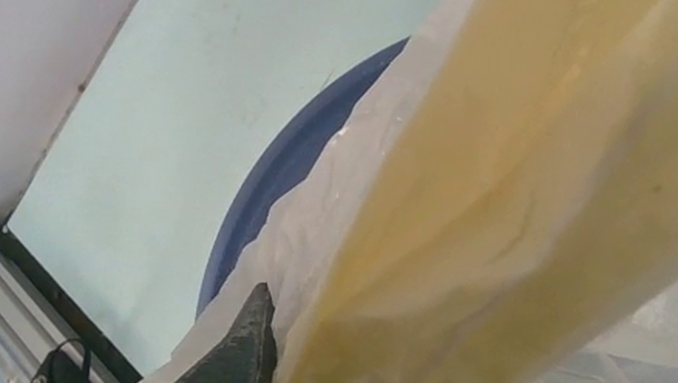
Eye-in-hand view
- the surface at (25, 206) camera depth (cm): 69.9
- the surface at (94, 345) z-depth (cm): 62.3
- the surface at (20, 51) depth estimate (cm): 67.6
